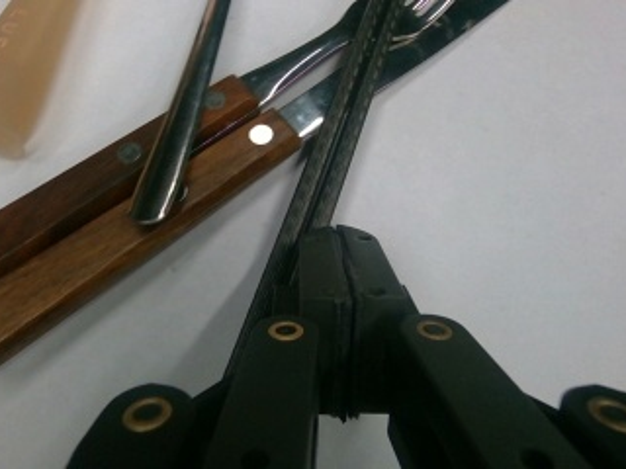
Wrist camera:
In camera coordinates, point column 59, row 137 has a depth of 0.116m.
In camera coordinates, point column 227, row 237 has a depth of 0.113m.
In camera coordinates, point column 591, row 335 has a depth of 0.119m.
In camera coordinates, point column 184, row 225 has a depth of 0.104m.
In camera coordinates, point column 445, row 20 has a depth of 0.144m.
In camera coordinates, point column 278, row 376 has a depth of 0.059m.
